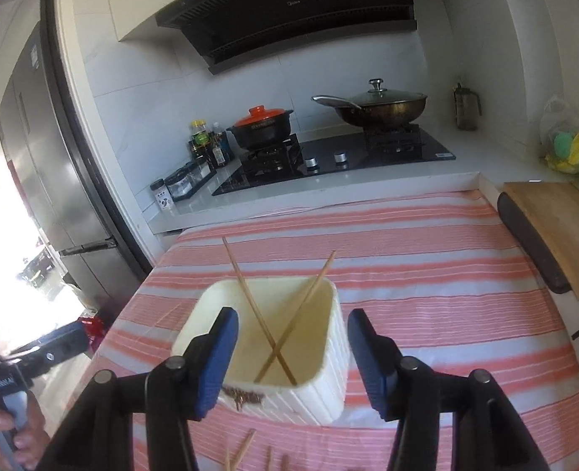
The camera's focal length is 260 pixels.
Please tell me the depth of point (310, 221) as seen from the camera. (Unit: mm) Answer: About 609 mm from the camera.
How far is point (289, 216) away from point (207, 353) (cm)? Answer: Somewhere around 57.8 cm.
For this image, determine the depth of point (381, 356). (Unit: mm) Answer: Its depth is about 75 mm.
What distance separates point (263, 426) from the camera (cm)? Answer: 24.6 cm or so.
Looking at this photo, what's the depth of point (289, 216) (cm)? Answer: I'd say 65.3 cm.
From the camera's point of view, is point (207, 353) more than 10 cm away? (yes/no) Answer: no
